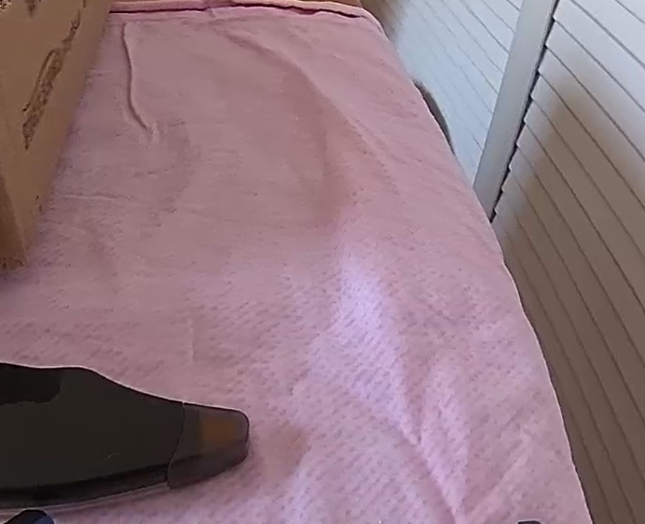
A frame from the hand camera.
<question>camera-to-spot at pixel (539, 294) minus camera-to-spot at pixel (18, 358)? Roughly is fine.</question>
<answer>Approx. 0.40 metres</answer>
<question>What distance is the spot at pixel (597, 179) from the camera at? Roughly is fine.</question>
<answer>Approx. 0.48 metres</answer>
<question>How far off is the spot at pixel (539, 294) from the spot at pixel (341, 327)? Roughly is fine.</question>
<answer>Approx. 0.43 metres</answer>
